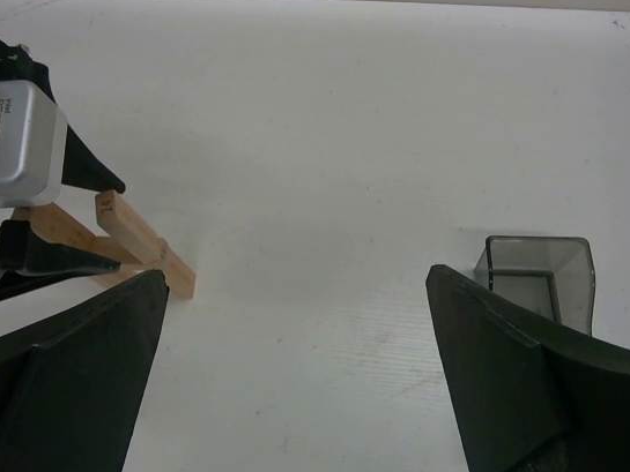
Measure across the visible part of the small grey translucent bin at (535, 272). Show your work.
Physical size ≈ 8.7 cm
Opposite edges: (485, 246), (595, 290)
Apparent size = sqrt((595 - 485)^2 + (290 - 246)^2) = 118 px
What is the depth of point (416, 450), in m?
0.363
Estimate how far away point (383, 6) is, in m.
0.592
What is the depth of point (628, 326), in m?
0.389
